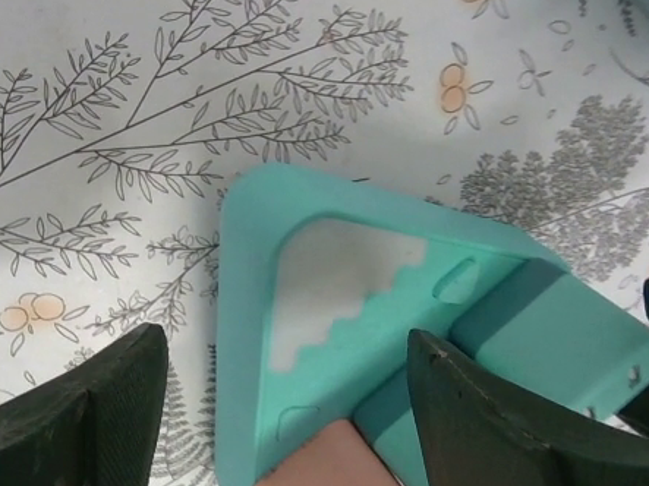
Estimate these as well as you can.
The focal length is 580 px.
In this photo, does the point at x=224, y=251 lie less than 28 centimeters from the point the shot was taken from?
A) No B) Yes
B) Yes
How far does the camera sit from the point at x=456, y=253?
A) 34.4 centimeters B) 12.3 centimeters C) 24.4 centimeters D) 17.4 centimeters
D) 17.4 centimeters
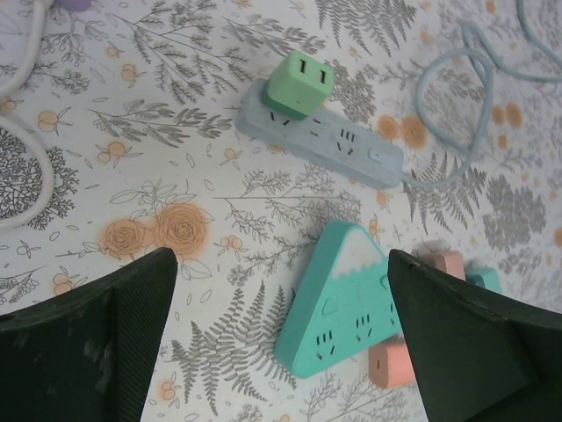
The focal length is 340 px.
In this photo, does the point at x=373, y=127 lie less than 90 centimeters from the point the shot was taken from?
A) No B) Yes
B) Yes
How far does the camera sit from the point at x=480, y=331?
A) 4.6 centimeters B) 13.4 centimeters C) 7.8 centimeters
C) 7.8 centimeters
